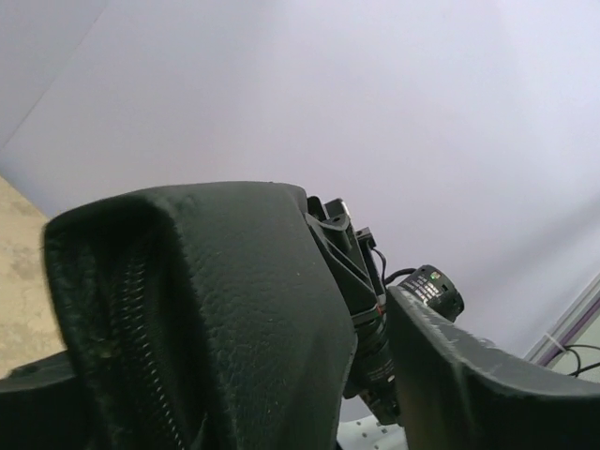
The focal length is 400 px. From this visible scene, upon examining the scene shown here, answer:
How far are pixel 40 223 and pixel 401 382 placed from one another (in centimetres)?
80.5

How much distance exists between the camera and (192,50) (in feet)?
2.51

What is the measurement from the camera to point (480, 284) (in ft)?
2.29

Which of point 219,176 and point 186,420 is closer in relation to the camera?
point 186,420

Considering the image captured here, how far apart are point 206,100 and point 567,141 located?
0.65m

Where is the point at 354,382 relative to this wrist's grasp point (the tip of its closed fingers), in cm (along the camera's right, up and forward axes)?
(4.9, -11.3, 20.2)

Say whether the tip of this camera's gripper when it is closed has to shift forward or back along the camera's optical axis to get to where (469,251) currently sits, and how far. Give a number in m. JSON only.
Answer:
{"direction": "forward", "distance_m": 0.551}

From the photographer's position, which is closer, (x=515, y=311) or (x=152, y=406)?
(x=152, y=406)

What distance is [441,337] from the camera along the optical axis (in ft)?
0.30

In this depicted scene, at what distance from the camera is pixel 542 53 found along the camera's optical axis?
2.222 ft

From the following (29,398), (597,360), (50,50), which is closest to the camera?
(29,398)

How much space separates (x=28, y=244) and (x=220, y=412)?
0.74m

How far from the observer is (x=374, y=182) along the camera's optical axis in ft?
2.37

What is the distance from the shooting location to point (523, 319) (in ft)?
2.26

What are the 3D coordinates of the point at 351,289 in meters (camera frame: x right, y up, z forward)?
(0.033, -0.041, 0.255)

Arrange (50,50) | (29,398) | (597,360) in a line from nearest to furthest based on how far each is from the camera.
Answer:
(29,398) → (597,360) → (50,50)

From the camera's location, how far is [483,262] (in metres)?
0.70

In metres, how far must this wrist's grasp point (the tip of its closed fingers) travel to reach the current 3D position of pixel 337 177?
0.60

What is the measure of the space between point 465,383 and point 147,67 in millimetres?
845

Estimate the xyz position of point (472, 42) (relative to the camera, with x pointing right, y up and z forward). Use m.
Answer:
(0.305, 0.321, 0.694)

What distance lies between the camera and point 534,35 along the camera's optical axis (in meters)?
0.68

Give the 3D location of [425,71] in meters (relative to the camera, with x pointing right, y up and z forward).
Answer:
(0.223, 0.273, 0.707)

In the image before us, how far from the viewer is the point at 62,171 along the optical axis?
805 mm

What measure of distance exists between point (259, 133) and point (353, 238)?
1.591 ft

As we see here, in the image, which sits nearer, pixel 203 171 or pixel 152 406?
pixel 152 406

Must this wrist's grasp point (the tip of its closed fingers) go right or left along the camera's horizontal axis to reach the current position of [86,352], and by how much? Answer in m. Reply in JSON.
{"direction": "left", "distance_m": 0.030}

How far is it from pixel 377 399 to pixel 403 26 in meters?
0.63
